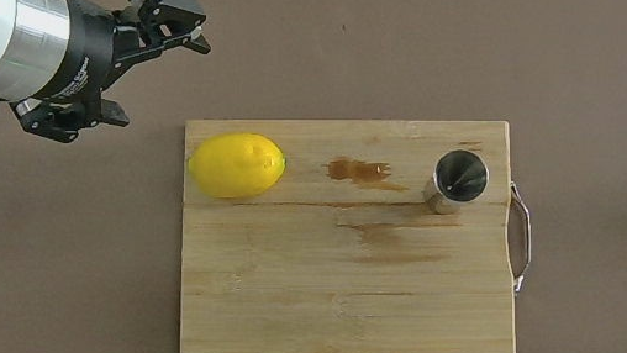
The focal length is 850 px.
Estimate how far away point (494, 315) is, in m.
0.85
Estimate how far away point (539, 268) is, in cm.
86.9
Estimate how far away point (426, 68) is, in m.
0.90
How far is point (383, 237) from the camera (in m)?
0.86
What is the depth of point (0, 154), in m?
0.88
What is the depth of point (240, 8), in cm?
90.8
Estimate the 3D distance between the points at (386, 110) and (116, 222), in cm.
30.4
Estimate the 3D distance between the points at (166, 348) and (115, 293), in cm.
7.6
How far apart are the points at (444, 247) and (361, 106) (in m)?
0.17
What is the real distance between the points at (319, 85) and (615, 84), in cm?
31.4
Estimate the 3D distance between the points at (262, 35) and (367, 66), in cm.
11.7
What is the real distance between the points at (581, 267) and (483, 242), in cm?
10.9
